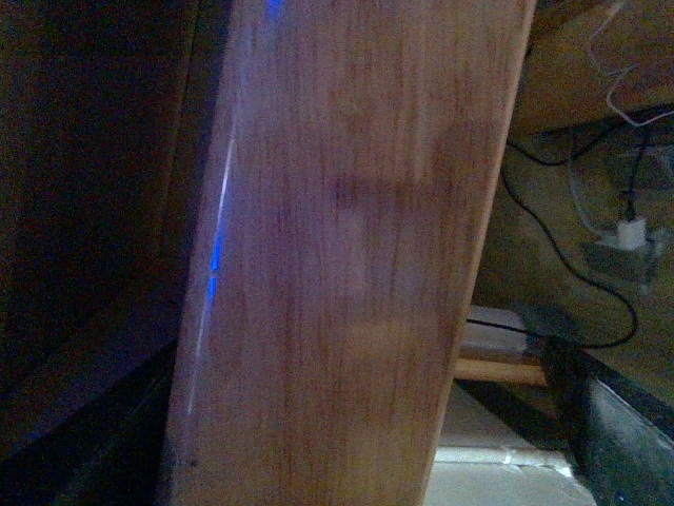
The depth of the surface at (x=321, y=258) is 6.8cm.
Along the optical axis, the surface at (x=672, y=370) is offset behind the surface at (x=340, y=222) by 53.2cm.
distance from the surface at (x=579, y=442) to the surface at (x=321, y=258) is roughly 6.9cm
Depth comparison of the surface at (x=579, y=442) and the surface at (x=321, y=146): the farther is the surface at (x=579, y=442).
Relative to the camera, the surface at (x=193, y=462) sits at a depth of 7.0cm.
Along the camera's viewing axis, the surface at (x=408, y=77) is 6.6cm out.
